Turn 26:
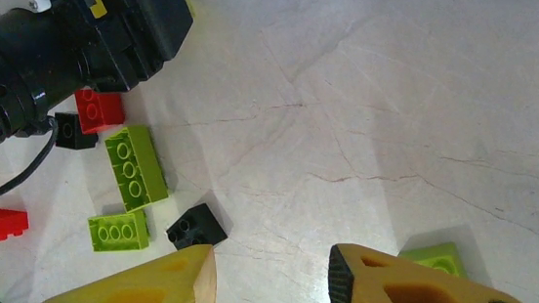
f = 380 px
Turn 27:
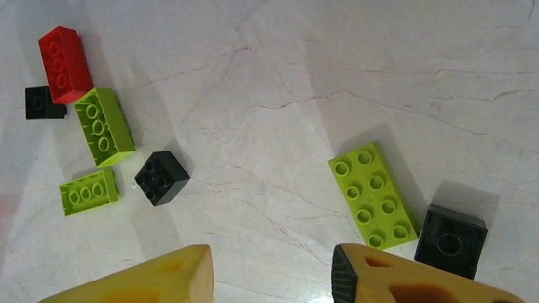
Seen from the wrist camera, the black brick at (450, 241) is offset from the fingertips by 4 in right.
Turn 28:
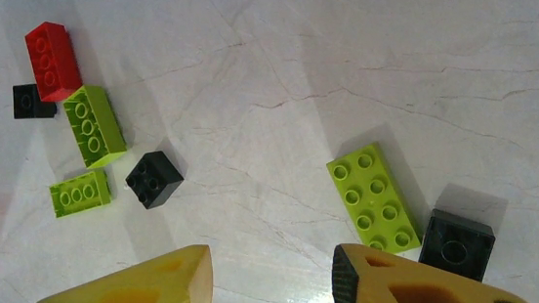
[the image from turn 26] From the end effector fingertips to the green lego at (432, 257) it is 6 in.
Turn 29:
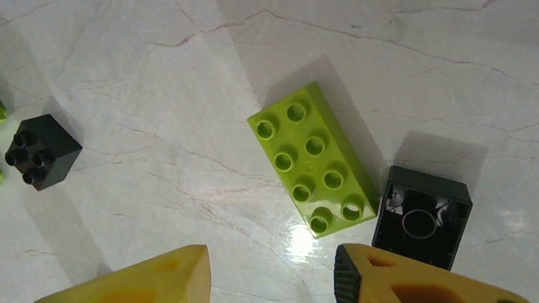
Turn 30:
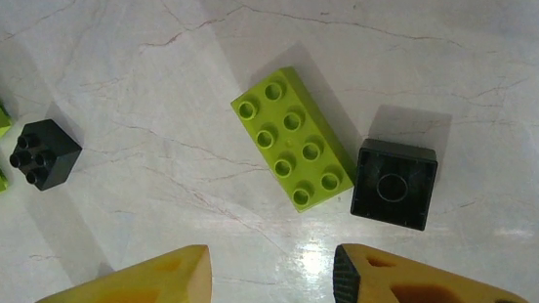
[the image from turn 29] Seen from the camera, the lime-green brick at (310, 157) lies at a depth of 7 in.
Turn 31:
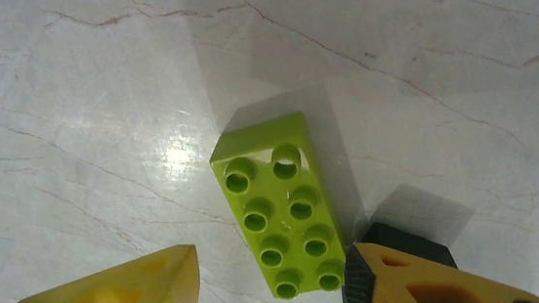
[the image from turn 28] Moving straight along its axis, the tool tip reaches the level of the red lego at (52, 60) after 10 in.
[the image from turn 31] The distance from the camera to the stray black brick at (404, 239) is 6 in.
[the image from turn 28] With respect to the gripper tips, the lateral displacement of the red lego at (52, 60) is 8 in left.
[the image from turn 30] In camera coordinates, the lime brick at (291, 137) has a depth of 7 in.
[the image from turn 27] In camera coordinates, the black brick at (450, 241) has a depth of 8 in.
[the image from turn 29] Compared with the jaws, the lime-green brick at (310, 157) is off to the right.
